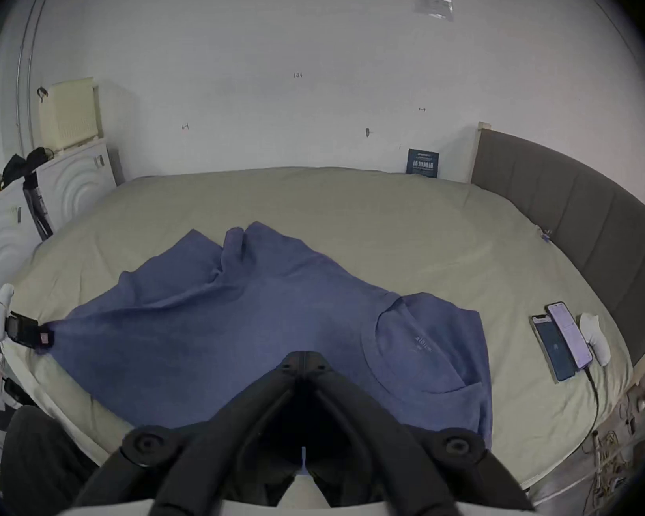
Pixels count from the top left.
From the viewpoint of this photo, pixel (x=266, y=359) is 0.246 meters away.
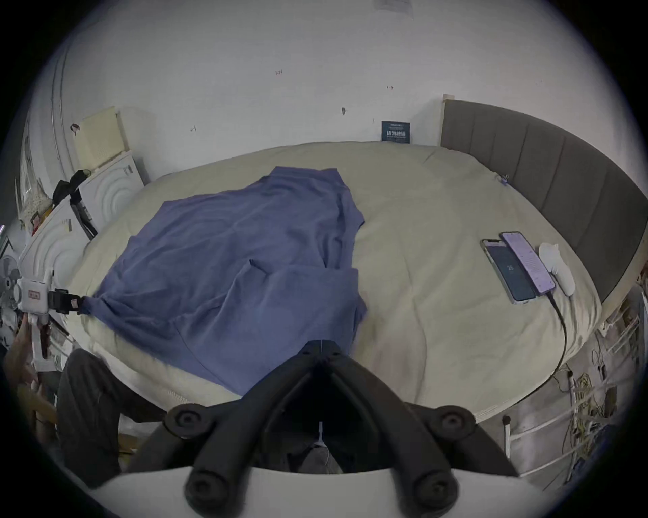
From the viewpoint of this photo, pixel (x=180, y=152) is 0.972 meters away.
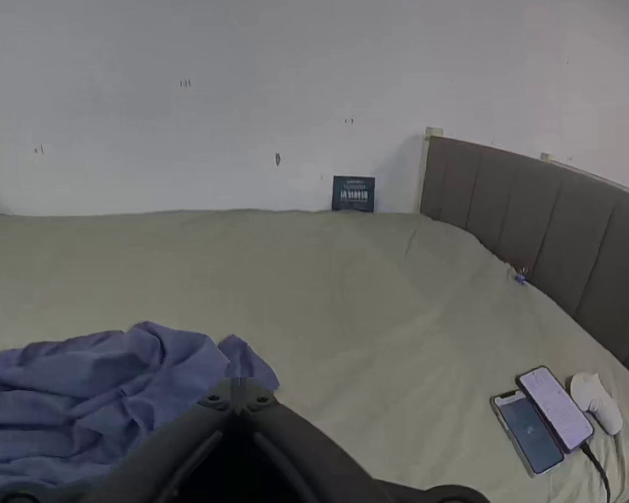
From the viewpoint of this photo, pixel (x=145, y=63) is 0.866 meters away.
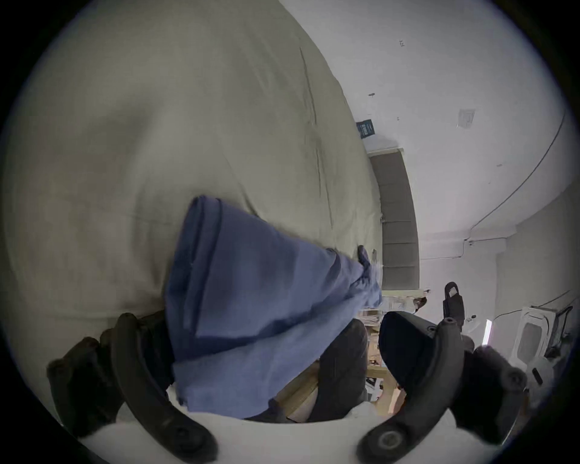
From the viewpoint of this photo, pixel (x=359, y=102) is 0.871 meters away.
